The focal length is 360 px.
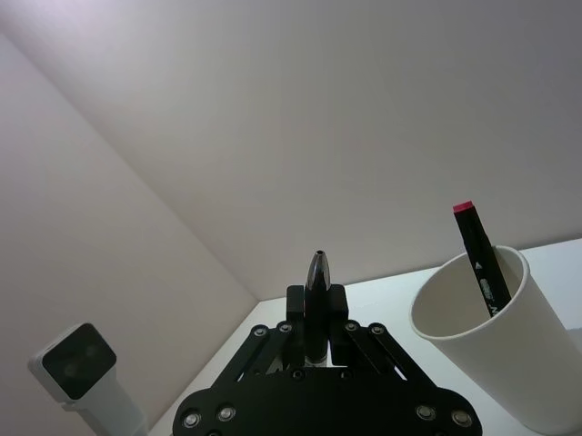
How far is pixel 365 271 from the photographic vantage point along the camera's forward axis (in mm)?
642

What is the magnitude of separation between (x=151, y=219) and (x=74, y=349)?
72.7 cm

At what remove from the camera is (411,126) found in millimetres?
405

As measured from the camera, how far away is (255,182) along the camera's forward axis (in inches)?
26.03

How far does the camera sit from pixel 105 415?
0.26 m

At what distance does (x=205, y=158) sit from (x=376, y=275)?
15.70 inches

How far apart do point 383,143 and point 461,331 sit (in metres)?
0.25

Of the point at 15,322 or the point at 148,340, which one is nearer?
the point at 15,322

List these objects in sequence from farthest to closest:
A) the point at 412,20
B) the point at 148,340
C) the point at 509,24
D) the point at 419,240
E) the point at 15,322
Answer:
the point at 148,340 > the point at 15,322 > the point at 419,240 > the point at 412,20 > the point at 509,24

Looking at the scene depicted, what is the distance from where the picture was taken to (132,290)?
2.850ft

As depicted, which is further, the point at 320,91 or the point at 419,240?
the point at 419,240

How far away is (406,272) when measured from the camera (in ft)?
1.90

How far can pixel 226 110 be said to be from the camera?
57.7cm

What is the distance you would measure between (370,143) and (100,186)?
72.5 centimetres

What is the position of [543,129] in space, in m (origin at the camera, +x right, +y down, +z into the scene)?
(0.233, -0.083, 0.328)

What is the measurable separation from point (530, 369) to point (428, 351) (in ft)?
0.60

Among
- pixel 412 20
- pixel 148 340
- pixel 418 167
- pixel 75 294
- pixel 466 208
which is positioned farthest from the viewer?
pixel 148 340

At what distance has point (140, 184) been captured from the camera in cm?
94.8

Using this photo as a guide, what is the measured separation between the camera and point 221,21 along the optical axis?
466 mm

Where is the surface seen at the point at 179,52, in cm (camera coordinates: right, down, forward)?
(-17.7, -26.0, 55.4)

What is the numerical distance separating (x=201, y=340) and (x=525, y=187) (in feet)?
2.69

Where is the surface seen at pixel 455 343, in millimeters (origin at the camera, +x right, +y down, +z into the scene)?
(100, 77, 218)

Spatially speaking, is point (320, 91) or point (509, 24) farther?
point (320, 91)
